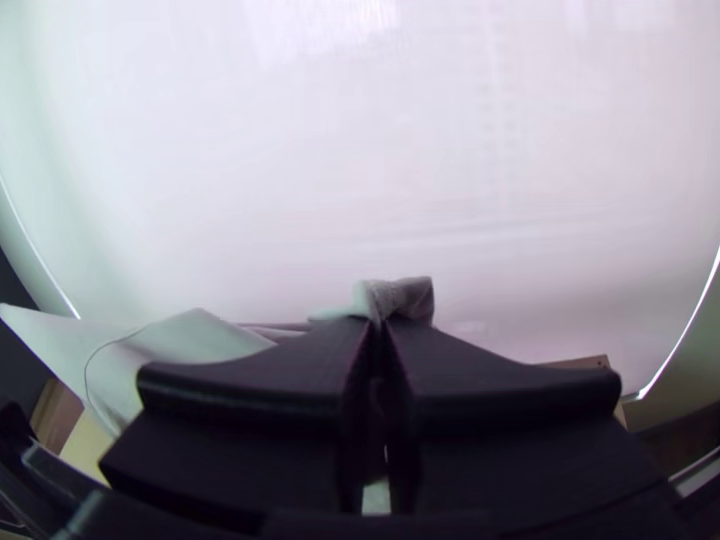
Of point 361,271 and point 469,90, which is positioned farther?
point 361,271

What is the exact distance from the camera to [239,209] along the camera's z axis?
0.505 m

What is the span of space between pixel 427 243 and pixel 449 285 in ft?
0.282

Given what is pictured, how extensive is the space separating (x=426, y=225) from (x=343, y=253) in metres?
0.134

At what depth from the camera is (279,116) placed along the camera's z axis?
402mm

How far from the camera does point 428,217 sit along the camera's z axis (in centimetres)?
45.8

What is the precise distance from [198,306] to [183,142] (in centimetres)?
36.3

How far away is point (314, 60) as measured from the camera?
0.348 metres

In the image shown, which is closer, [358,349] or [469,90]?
[358,349]

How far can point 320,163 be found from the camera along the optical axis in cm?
43.5

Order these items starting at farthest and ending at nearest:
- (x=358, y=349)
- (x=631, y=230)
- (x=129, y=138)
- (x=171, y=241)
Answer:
(x=171, y=241), (x=129, y=138), (x=631, y=230), (x=358, y=349)

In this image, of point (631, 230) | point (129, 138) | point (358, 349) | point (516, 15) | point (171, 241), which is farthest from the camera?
point (171, 241)

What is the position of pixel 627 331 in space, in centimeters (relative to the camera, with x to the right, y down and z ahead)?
(53.4, 14.5, 53.3)

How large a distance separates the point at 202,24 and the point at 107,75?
22.0 centimetres

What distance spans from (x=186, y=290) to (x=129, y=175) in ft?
0.864

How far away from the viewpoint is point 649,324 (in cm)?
51.7

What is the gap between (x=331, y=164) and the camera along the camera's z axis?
1.422 feet

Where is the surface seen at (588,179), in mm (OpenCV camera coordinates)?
(307, -114, 377)

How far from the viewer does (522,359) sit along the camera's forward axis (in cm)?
60.2

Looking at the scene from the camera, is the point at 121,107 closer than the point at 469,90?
No

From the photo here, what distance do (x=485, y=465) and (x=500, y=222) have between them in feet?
1.490

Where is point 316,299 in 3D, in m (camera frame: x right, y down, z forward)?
(-0.075, 0.052, 0.593)

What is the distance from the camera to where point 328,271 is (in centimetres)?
54.9
